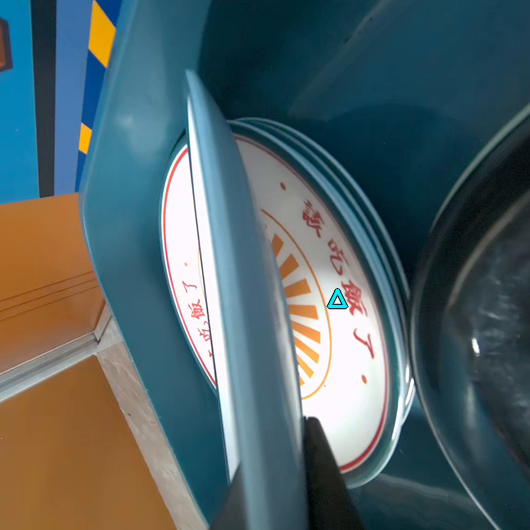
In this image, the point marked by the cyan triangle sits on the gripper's right.
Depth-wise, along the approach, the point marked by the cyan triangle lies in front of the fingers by 4.6 cm.
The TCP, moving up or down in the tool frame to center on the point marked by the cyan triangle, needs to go 1.4 cm up.
